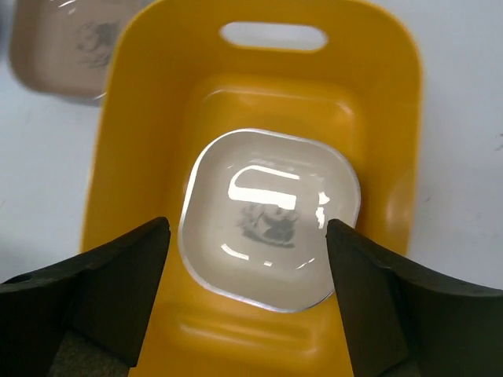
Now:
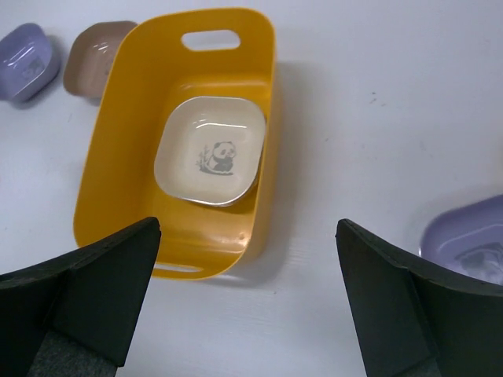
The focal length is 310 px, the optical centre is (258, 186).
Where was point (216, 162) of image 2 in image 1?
[268, 226]
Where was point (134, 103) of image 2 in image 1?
[140, 135]
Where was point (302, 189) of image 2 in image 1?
hidden
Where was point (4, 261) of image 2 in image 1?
out of view
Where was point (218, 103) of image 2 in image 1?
[278, 142]
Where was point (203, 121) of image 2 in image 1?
[248, 163]
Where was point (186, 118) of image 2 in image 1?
[223, 156]
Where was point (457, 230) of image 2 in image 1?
out of view
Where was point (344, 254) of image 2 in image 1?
on the gripper
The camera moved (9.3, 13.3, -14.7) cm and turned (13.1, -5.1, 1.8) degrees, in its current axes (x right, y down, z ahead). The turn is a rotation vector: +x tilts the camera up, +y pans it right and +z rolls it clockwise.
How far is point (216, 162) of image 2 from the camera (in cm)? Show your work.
Same point in image 1: (268, 226)
Lens distortion: small
Without the rotation = (268, 226) rotated by (-13.1, 5.1, -1.8) degrees = (300, 301)
Shift in y = 301 - 162 = 139 px
Pixels from centre = 301 - 186 = 115 px
Depth = (focal length * move down - pixels from centre * move ahead) / shift = (310 * 13.3 - 115 * (-14.7)) / 139 = (4123 - (-1690.5)) / 139 = 5813.5 / 139 = 41.8 cm
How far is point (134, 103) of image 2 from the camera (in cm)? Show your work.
Same point in image 1: (140, 135)
Lens distortion: small
Without the rotation = (140, 135) rotated by (-13.1, 5.1, -1.8) degrees = (171, 210)
Shift in y = 210 - 103 = 107 px
Pixels from centre = 210 - 186 = 24 px
Depth = (focal length * move down - pixels from centre * move ahead) / shift = (310 * 13.3 - 24 * (-14.7)) / 107 = (4123 - (-352.8)) / 107 = 4475.8 / 107 = 41.8 cm
